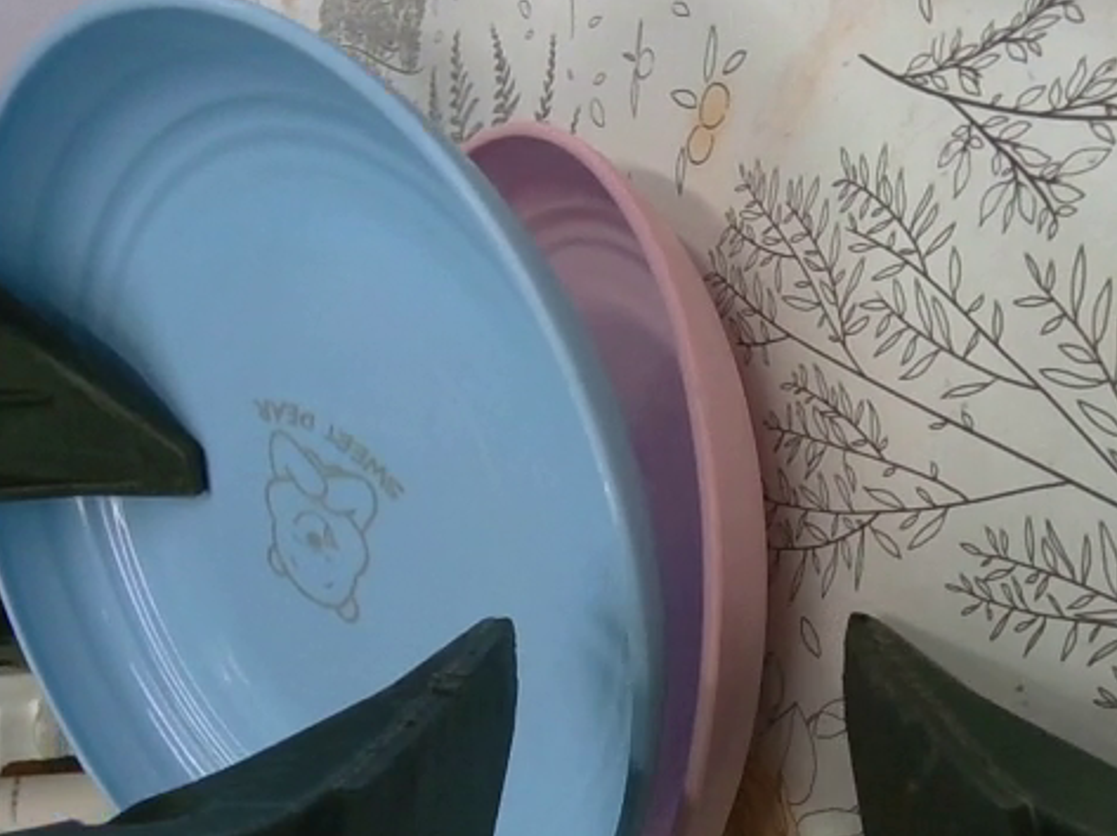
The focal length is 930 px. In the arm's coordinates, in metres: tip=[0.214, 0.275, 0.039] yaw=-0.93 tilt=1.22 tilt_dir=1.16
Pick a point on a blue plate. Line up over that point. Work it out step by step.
Blue plate: at (197, 185)
Where the gripper would land: (801, 635)
Error right in the picture ≈ -0.079 m
Error up in the picture ≈ 0.089 m
Picture right, in the arm's axes = (cos(yaw), sin(yaw)) = (cos(-0.93), sin(-0.93)) = (0.598, -0.802)
Picture up, in the arm's axes = (-sin(yaw), cos(yaw)) = (0.802, 0.598)
Move = error right × picture right + error up × picture up = -0.079 × (0.598, -0.802) + 0.089 × (0.802, 0.598) = (0.024, 0.117) m
Goal = tip + move = (0.214, 0.275) + (0.024, 0.117) = (0.238, 0.392) m
Length of the move = √(0.024² + 0.117²) = 0.119 m
Lined up to begin with (within 0.02 m)? 0.119 ≥ 0.02, so no
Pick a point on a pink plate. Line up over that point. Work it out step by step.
Pink plate: at (626, 272)
Where the gripper would land: (801, 635)
Error right in the picture ≈ -0.052 m
Error up in the picture ≈ 0.080 m
Picture right, in the arm's axes = (cos(yaw), sin(yaw)) = (cos(-0.93), sin(-0.93)) = (0.598, -0.802)
Picture up, in the arm's axes = (-sin(yaw), cos(yaw)) = (0.802, 0.598)
Move = error right × picture right + error up × picture up = -0.052 × (0.598, -0.802) + 0.080 × (0.802, 0.598) = (0.033, 0.090) m
Goal = tip + move = (0.214, 0.275) + (0.033, 0.090) = (0.247, 0.365) m
Length of the move = √(0.033² + 0.090²) = 0.096 m
Lined up to begin with (within 0.02 m)? 0.096 ≥ 0.02, so no
